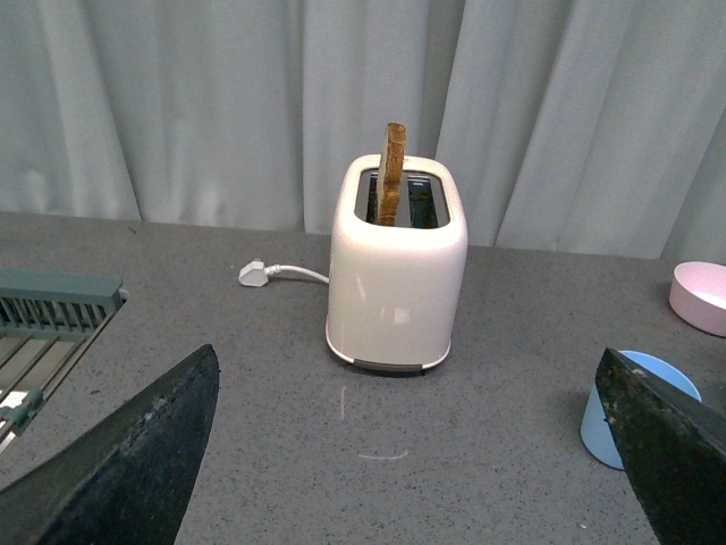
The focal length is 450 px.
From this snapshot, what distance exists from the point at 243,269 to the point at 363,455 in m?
0.307

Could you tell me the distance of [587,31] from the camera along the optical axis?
535mm

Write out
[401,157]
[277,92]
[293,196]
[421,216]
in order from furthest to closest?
[293,196]
[277,92]
[421,216]
[401,157]

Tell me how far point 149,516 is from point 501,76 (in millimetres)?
631

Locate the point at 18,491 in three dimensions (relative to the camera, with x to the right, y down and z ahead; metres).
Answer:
(-0.046, 0.028, 0.060)

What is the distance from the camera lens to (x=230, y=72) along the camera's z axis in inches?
24.01

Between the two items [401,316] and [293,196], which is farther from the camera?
[293,196]

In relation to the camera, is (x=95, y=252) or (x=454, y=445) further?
(x=95, y=252)

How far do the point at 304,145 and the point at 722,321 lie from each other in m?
0.588

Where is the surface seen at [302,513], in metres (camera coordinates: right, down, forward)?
(-0.047, 0.184, 0.353)

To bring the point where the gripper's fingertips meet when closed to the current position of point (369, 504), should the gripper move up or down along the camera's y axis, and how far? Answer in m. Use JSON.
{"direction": "down", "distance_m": 0.163}

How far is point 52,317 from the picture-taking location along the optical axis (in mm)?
595

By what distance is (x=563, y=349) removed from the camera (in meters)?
0.532

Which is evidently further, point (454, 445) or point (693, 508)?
point (454, 445)

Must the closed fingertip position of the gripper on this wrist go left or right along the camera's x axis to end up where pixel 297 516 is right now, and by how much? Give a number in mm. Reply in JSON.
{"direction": "left", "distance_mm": 61}

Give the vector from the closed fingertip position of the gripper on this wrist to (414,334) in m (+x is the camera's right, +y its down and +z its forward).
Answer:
(0.041, 0.036, 0.344)

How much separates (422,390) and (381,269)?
0.145 metres

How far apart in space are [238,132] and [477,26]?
1.151ft

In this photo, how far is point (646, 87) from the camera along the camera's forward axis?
0.580 meters

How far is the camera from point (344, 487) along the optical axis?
37.3 centimetres

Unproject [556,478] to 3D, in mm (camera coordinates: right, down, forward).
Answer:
(168, 173, 390)

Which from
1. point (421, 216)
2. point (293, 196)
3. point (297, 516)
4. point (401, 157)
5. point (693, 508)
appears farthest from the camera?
point (293, 196)

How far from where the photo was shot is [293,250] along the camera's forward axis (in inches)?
27.03

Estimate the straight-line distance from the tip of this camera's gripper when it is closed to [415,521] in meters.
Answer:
0.306

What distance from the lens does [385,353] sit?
1.497ft

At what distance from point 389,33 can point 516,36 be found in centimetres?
15.8

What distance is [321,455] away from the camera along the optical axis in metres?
0.396
